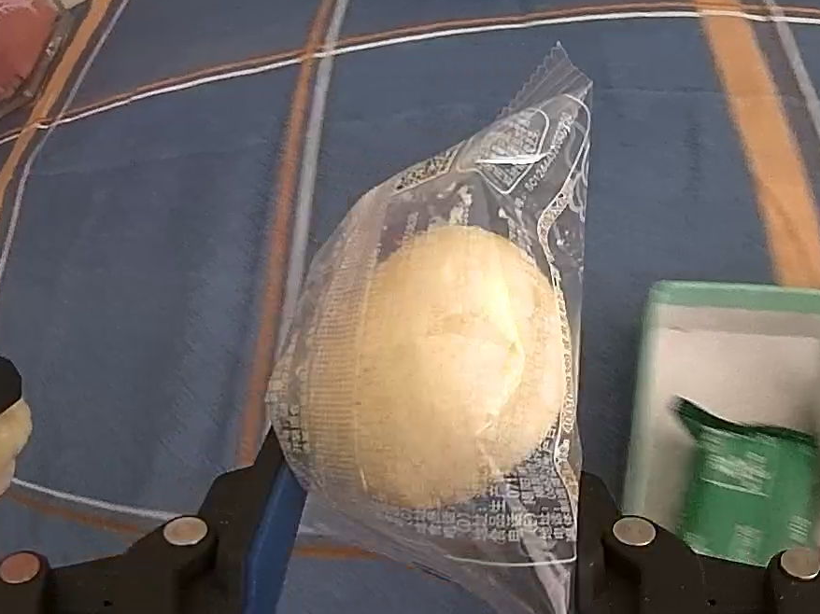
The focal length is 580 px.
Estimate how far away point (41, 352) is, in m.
0.24
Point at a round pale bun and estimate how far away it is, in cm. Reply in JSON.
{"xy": [450, 382], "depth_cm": 9.0}
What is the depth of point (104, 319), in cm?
24.4
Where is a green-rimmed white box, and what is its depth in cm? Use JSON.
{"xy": [746, 353], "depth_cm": 16.6}
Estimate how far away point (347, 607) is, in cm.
16.7
